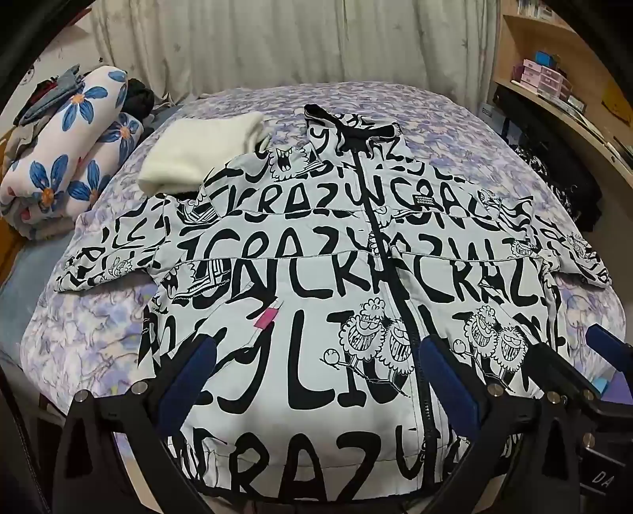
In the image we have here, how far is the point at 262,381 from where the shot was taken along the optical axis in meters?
0.209

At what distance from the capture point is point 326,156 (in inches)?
18.53

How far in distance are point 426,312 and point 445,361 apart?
0.592ft

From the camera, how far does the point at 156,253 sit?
313mm

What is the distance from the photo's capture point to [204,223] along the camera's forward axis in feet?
1.283

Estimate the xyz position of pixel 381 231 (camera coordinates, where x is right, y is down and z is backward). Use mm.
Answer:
(103, -57, -370)

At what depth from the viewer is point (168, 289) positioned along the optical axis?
0.304m

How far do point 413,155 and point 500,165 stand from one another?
0.990 feet

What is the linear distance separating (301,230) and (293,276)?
3.56 inches

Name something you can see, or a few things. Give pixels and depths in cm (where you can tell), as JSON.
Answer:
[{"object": "small pink tag", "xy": [269, 316], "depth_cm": 26.6}, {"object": "folded cream garment", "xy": [198, 154], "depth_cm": 43.0}, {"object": "purple floral sheet", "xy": [99, 336]}, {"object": "rolled blue-flowered blanket", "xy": [79, 158]}, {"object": "large zip-up jacket", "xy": [317, 245], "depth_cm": 35.2}, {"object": "wooden shelf", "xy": [599, 71]}]

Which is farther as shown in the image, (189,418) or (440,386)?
(189,418)

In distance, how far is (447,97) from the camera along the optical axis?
98.6 cm

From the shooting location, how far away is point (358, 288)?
0.287 meters

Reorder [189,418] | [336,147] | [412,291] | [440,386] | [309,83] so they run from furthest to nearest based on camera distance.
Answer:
[309,83]
[336,147]
[412,291]
[189,418]
[440,386]

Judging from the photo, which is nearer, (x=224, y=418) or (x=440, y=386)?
(x=440, y=386)

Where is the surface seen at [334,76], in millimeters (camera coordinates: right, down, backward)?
(113, -1097, -1069)

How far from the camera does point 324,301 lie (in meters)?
0.280
